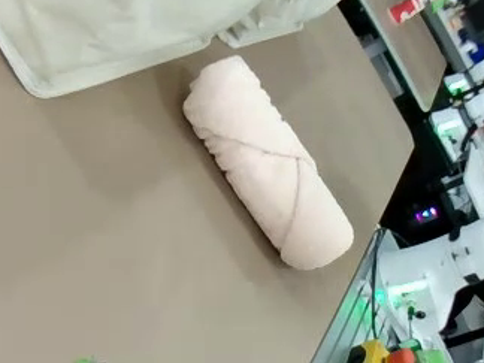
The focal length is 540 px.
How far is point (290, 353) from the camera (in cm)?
49.4
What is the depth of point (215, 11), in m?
0.439
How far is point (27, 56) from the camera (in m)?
0.355
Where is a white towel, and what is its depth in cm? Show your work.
Location: (271, 172)
Opposite edges: (203, 71), (331, 260)
Apparent size = √((331 - 203)² + (260 - 71)²) = 228 px
Actual size ≈ 21.0 cm
Distance = focal length × actual size / apparent size = 540 × 21.0 / 228 = 49.7 cm
